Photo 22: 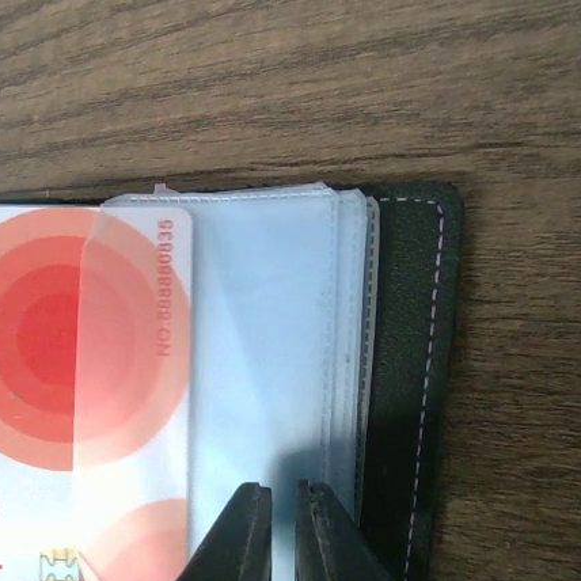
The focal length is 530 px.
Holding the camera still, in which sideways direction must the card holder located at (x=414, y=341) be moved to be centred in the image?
left

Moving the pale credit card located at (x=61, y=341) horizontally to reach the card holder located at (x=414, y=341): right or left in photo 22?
right

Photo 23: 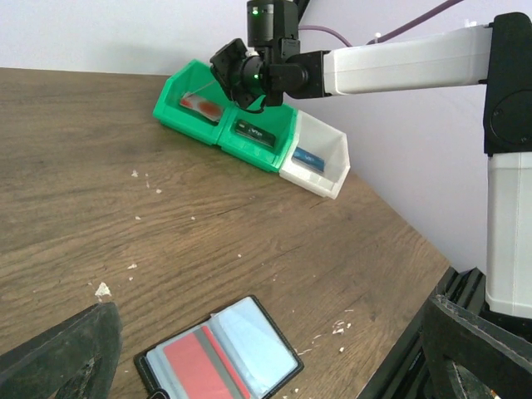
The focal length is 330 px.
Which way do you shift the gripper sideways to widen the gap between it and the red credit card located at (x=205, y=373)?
right

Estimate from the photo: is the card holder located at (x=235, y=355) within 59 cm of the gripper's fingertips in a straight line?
Yes

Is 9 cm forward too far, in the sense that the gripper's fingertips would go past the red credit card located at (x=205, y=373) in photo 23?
No

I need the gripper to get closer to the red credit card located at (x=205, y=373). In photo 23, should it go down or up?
down

